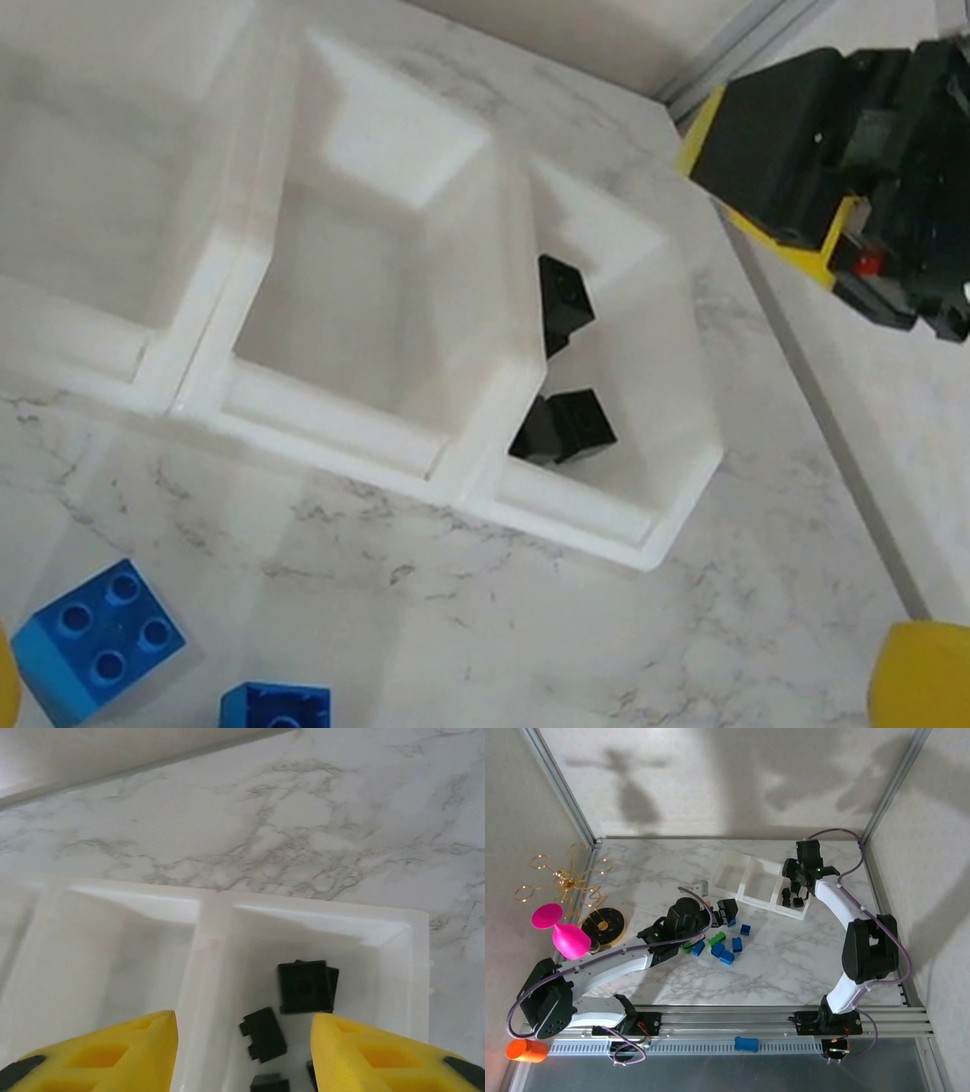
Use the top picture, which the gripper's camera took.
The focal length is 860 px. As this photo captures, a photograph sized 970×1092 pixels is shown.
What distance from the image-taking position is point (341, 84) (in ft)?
1.25

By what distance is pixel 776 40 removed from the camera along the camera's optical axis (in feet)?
2.48

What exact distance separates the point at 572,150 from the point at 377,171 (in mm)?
249

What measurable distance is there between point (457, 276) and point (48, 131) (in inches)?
7.35

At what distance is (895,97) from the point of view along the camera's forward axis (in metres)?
0.27

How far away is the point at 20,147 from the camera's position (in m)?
0.34

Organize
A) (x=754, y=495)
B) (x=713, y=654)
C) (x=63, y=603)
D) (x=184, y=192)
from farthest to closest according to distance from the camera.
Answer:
(x=754, y=495) → (x=713, y=654) → (x=184, y=192) → (x=63, y=603)

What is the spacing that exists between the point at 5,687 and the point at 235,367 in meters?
0.21

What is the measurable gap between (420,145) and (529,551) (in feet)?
0.66

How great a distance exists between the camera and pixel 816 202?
27.7 centimetres

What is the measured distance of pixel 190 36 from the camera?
1.186ft

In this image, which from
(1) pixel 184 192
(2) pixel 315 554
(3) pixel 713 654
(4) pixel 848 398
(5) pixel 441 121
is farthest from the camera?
(4) pixel 848 398

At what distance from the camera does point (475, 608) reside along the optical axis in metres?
0.37

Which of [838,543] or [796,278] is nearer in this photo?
[838,543]

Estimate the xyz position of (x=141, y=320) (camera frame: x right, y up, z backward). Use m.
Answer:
(-0.136, 0.017, -0.332)

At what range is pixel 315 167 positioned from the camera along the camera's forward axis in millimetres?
420

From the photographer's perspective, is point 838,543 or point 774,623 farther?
point 838,543

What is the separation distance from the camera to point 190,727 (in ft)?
0.89

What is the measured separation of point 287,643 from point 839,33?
2.190ft

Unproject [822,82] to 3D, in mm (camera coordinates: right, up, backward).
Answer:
(107, 89, -280)

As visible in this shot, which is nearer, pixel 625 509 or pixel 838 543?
pixel 625 509

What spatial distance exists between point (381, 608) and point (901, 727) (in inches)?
10.56

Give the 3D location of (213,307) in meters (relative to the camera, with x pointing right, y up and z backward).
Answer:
(-0.091, 0.019, -0.282)
